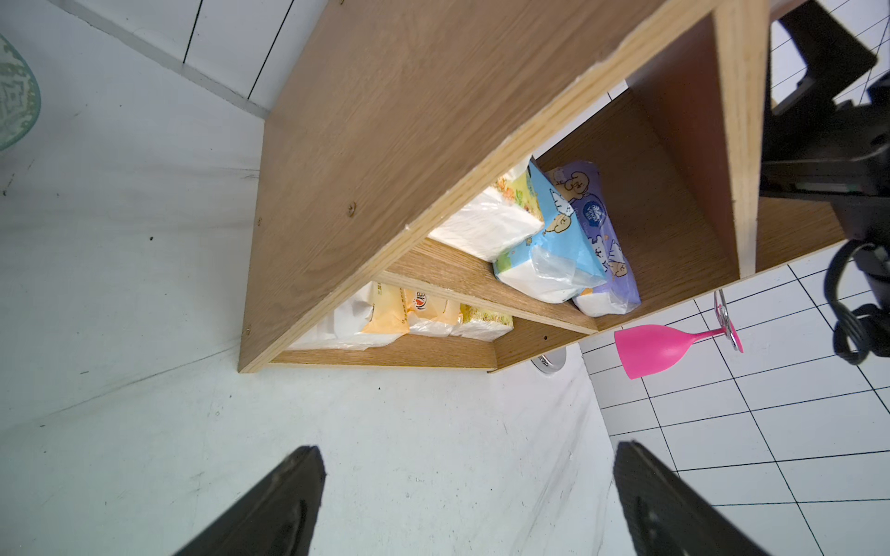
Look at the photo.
Q: How should I move, left or right, to get my gripper in line with the purple pack?
A: Right.
Q: With 7.7cm more along my pointing direction, would I still be short of the purple pack? (Y/N)
A: Y.
